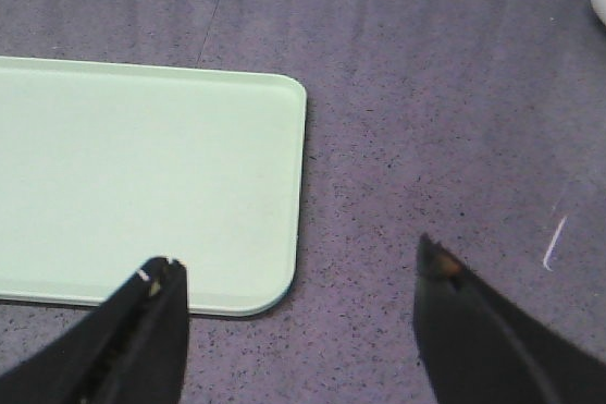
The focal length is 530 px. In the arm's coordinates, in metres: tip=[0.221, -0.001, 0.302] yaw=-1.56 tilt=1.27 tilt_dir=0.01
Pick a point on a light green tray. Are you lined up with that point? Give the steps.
Light green tray: at (104, 179)
Where the gripper would land if lowered straight down: below the picture
Gap right in the picture ≈ -0.146 m
Gap up in the picture ≈ 0.239 m
Picture right, in the arm's axes = (cos(yaw), sin(yaw)) = (cos(-1.56), sin(-1.56)) = (0.011, -1.000)
Picture up, in the arm's axes = (-sin(yaw), cos(yaw)) = (1.000, 0.011)
Move = gap right · picture right + gap up · picture up = -0.146 · (0.011, -1.000) + 0.239 · (1.000, 0.011) = (0.237, 0.149) m
Goal = tip + move = (0.221, -0.001) + (0.237, 0.149) = (0.458, 0.148) m
Length of the move = √(0.237² + 0.149²) = 0.280 m
Lined up (within 0.02 m)? 0.280 ≥ 0.02, so no
